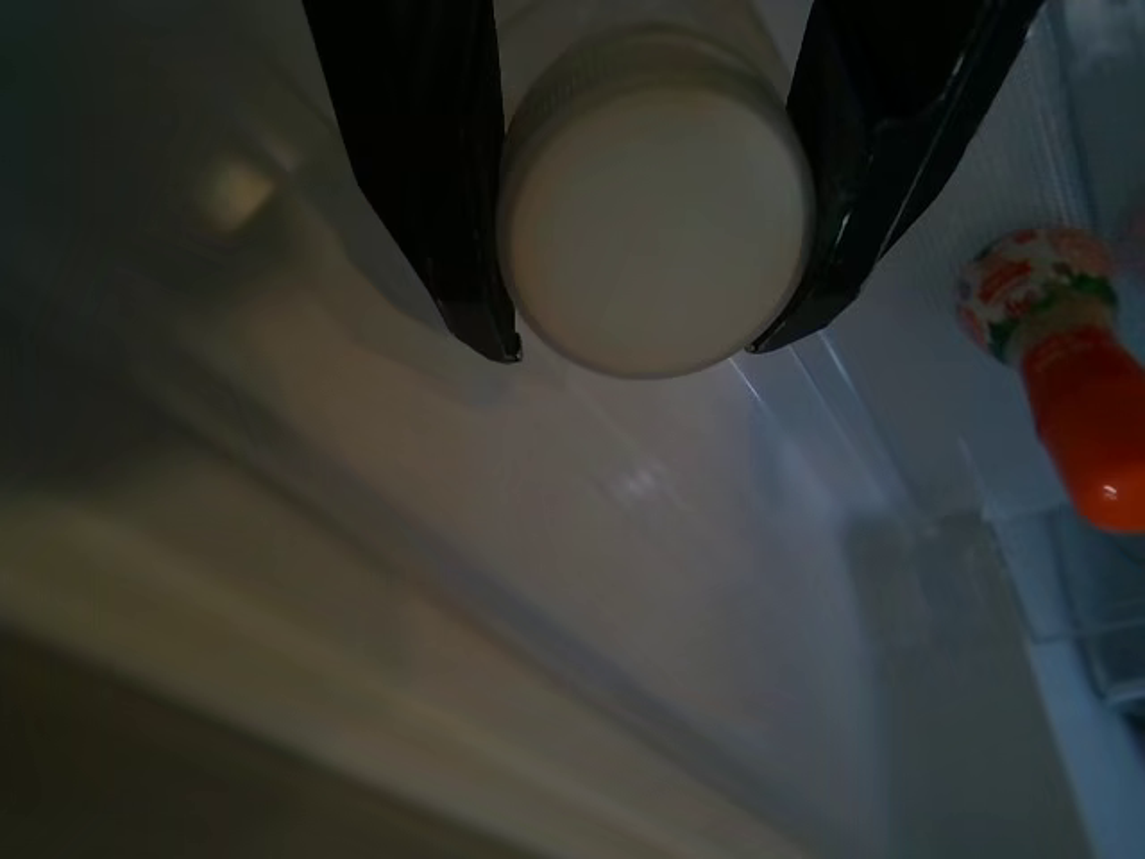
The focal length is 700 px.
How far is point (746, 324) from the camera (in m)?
0.084
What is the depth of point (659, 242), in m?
0.077
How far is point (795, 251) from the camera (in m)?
0.079
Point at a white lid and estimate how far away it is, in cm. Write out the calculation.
Position in the image: (655, 224)
Edges: (497, 229), (805, 162)
Size in pixels = √((805 − 497)² + (229 − 162)²) = 315 px
Real size ≈ 3.4 cm
Depth = focal length × real size ÷ size in pixels = 700 × 3.4 ÷ 315 = 7.6 cm
